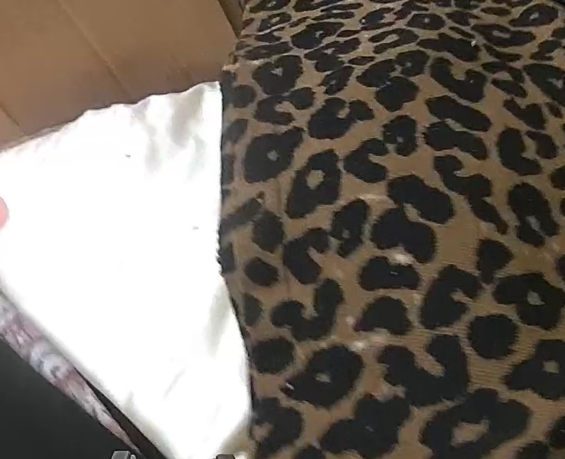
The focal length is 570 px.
Input: Along the viewing direction, how far away is point (519, 92)? Tell me briefly.
Output: I'd estimate 25 cm.
Input: Point (304, 106) or point (511, 330), which one's closer? Tell me briefly.
Output: Point (511, 330), by the look of it.
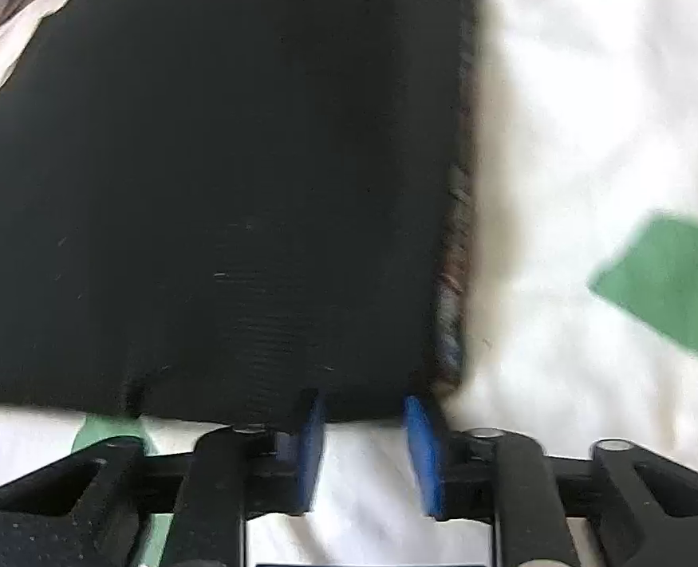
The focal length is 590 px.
Input: Along the viewing direction, how far away is point (554, 313)? Tell me briefly.
Output: I'd estimate 18 cm.
Input: Point (62, 424) or point (304, 436), which one's closer? Tell me briefly.
Output: Point (304, 436), by the look of it.
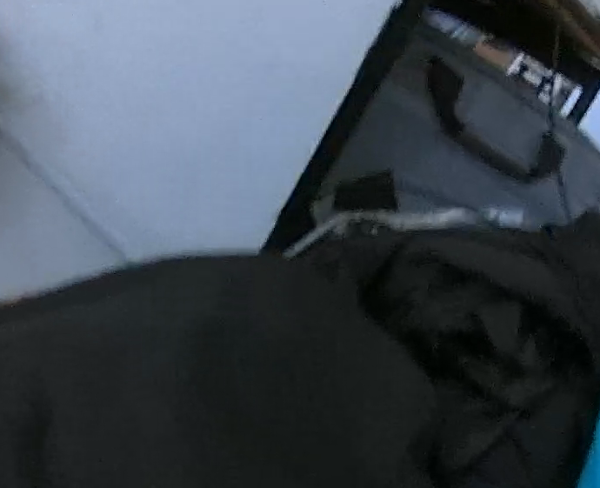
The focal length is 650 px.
Input: Along the viewing direction, how far away is point (48, 177)? Tell me briefly.
Output: I'd estimate 29 cm.
Input: Point (166, 130) or point (500, 257), which one's closer? Tell me briefly.
Output: Point (166, 130), by the look of it.
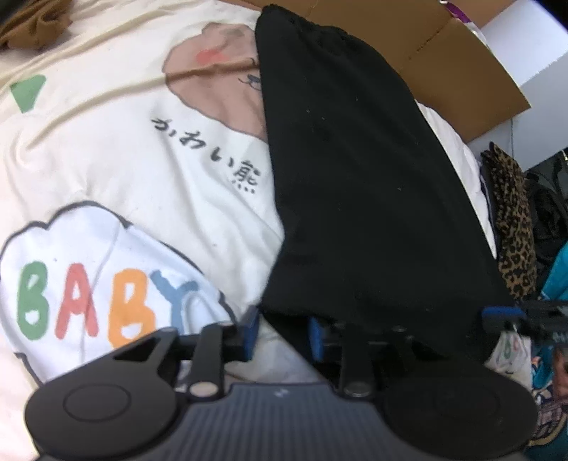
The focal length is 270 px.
Input: Along the viewing direction, how far away is point (452, 285)? Tell me briefly.
Output: I'd estimate 22 cm.
Input: Point (369, 375) or point (396, 243), which one's closer? Tell me briefly.
Output: Point (369, 375), by the look of it.
